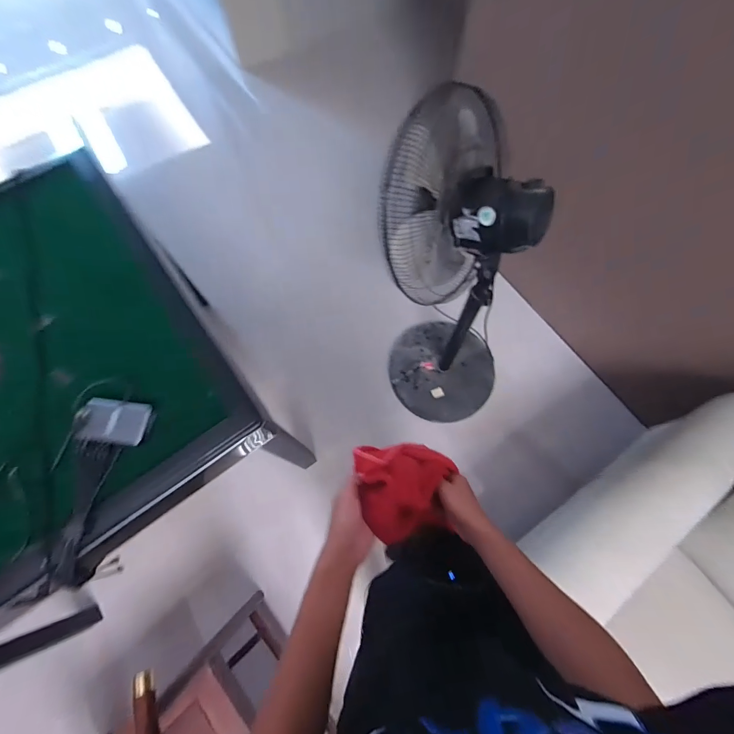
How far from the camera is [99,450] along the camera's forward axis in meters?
0.663

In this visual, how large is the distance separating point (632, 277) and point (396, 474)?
1.197 metres

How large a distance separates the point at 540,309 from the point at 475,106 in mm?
1074

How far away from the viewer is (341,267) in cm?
207.3

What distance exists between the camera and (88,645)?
1191mm

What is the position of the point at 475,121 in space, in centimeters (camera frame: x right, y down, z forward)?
(25.7, -58.1, 84.4)

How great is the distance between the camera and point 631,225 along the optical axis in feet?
3.935

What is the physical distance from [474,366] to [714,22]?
1058mm

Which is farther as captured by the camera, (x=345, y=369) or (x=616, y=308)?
(x=345, y=369)

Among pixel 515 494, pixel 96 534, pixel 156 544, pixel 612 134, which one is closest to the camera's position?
pixel 96 534

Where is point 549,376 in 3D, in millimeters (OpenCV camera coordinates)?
(789, 43, 1537)

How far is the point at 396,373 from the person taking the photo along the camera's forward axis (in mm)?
1482

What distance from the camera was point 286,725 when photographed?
0.348 m

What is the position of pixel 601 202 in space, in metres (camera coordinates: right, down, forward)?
(0.865, -0.608, 1.314)

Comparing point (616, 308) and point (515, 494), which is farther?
point (515, 494)

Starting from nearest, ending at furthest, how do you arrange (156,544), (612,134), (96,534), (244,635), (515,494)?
1. (96,534)
2. (244,635)
3. (612,134)
4. (156,544)
5. (515,494)

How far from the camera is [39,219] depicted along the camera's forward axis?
84.1 centimetres

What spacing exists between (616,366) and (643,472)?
0.502 metres

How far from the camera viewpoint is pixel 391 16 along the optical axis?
5.780 ft

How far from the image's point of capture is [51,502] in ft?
2.136

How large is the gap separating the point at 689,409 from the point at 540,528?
0.624 meters

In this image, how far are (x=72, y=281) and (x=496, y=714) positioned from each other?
999mm

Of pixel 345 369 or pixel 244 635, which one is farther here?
pixel 345 369
